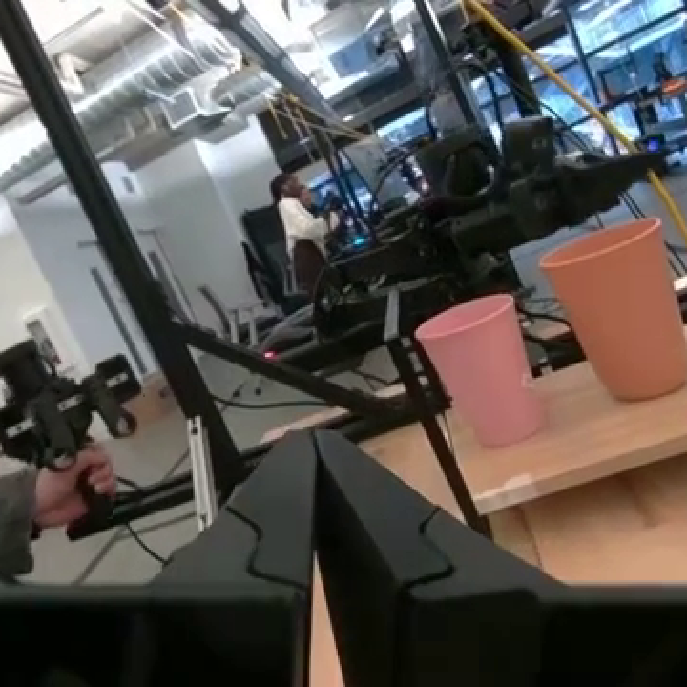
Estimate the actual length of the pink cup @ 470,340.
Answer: 124 millimeters
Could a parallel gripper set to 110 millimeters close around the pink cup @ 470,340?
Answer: yep
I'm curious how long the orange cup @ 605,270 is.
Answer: 135 millimeters
